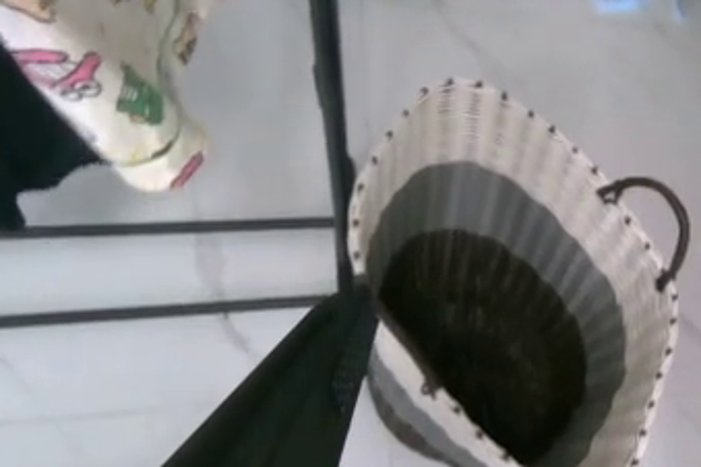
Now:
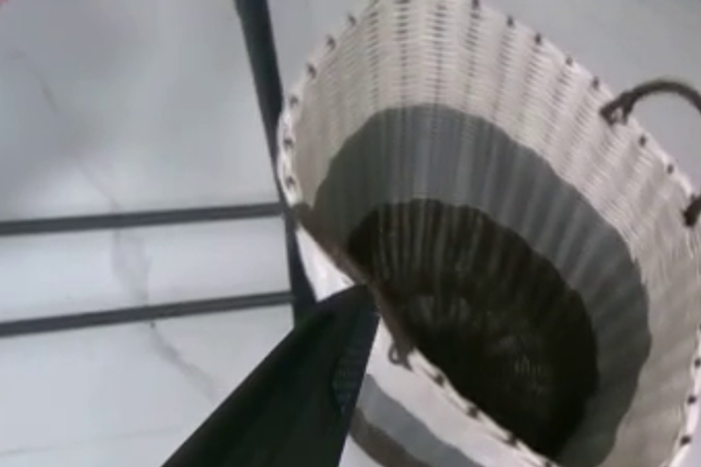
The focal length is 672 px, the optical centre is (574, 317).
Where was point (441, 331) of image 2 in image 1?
[460, 335]
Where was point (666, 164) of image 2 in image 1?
[645, 242]
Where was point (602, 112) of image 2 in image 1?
[599, 192]
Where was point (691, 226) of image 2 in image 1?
[660, 291]
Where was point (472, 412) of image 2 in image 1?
[478, 434]
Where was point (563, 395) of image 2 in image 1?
[557, 399]
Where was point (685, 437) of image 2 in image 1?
[635, 460]
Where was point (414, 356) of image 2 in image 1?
[440, 392]
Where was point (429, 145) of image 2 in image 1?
[460, 190]
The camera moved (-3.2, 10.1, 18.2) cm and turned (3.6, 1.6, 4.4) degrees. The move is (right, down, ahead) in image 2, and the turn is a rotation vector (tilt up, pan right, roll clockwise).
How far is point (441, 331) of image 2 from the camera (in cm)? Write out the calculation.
In image 1: (460, 335)
Lens distortion: small
Corrected for the turn = (460, 335) rotated by (-3.6, -1.6, -4.4) degrees = (443, 387)
Disparity in y = 387 - 331 = 56 px
Pixels from centre = 387 - 317 = 70 px
Depth = (focal length · move down - pixels from centre · move ahead) / disparity = (672 · 10.1 - 70 · 18.2) / 56 = (6787.2 - 1274) / 56 = 5513.2 / 56 = 98.5 cm
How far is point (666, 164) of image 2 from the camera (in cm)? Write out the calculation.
In image 1: (645, 242)
Lens distortion: small
Corrected for the turn = (645, 242) rotated by (-3.6, -1.6, -4.4) degrees = (621, 280)
Disparity in y = 280 - 164 = 116 px
Pixels from centre = 280 - 317 = -37 px
Depth = (focal length · move down - pixels from centre · move ahead) / disparity = (672 · 10.1 - (-37) · 18.2) / 116 = (6787.2 - (-673.4)) / 116 = 7460.6 / 116 = 64.3 cm
